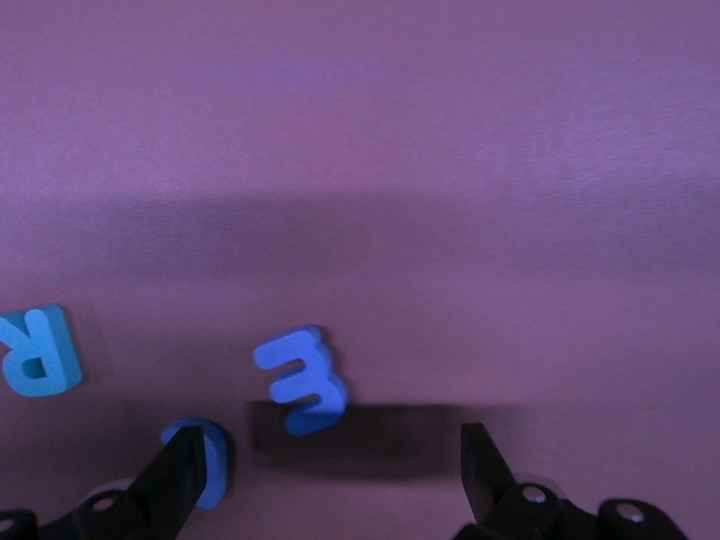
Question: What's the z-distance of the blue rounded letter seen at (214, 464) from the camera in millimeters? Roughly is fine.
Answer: 166 mm

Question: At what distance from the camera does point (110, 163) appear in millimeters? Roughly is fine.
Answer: 158 mm

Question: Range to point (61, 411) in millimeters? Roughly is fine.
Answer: 177 mm

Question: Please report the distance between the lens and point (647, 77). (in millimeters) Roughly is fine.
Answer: 134 mm

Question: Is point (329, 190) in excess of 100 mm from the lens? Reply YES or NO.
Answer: YES

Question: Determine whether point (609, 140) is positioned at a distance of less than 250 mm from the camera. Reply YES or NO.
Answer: YES

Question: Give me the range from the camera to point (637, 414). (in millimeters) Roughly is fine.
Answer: 151 mm

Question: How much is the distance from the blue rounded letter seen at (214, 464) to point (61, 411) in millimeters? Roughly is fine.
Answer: 70 mm

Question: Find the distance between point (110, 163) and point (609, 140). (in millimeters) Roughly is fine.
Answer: 172 mm

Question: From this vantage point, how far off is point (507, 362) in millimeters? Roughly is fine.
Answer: 153 mm

